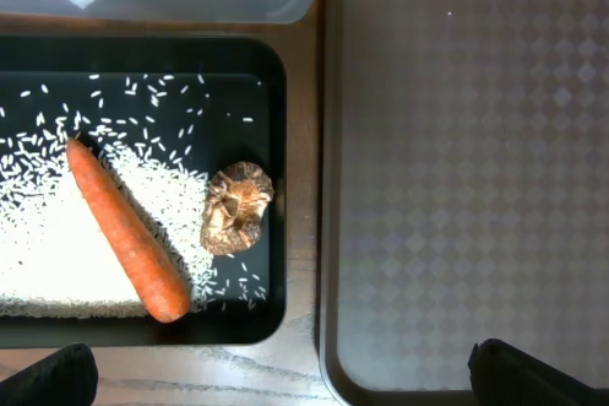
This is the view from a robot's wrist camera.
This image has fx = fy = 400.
The span of the orange carrot along its longest direction is 0.135 m.
